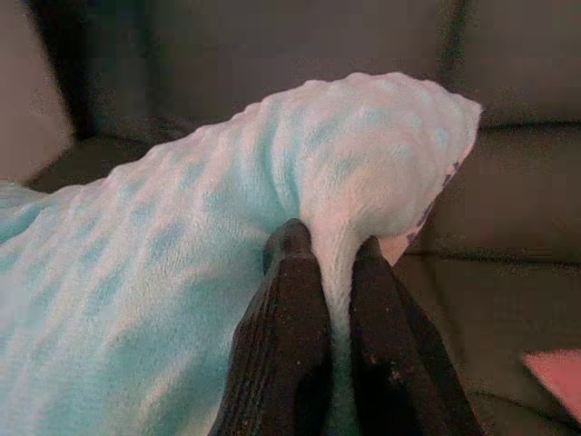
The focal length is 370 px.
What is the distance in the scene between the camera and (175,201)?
0.116 m

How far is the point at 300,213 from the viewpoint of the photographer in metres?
0.100

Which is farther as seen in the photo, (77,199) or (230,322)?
(77,199)

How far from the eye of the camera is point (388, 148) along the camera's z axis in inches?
3.89

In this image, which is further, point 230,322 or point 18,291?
point 18,291

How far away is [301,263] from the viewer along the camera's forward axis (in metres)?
0.072

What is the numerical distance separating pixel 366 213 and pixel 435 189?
0.048 metres

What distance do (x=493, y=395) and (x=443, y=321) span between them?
0.123 m

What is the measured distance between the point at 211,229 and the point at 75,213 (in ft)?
0.241

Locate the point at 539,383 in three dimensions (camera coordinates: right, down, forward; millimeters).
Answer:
(329, 225, 484)

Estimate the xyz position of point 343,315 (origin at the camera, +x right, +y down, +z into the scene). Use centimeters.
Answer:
(1.0, 1.9, 6.8)

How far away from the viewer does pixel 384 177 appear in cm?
9.1

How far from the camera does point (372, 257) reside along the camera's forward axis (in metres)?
0.077

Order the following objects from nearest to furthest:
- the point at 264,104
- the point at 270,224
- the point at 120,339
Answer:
1. the point at 120,339
2. the point at 270,224
3. the point at 264,104

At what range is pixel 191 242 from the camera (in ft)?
0.323

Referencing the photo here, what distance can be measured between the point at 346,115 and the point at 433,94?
0.161 feet

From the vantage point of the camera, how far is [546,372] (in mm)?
489

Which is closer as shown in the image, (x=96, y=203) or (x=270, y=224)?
(x=270, y=224)

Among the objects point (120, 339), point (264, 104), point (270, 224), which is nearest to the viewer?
point (120, 339)

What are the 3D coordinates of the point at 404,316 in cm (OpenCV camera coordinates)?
(2.0, 1.8, 6.5)

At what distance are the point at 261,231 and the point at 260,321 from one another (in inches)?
1.78

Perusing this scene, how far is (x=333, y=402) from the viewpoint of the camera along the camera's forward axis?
0.066 m

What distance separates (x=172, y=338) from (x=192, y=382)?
1.1cm
